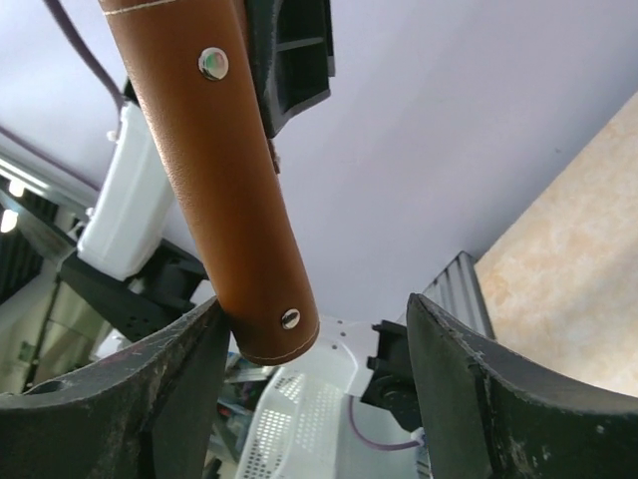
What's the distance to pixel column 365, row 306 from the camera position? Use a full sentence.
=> The camera is separated from pixel column 365, row 306 by 81.2 cm.
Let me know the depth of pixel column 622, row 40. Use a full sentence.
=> Pixel column 622, row 40 has a depth from the camera of 53.8 cm.
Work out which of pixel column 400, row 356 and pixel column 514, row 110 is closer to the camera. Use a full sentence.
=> Between pixel column 400, row 356 and pixel column 514, row 110, the one closer to the camera is pixel column 400, row 356.
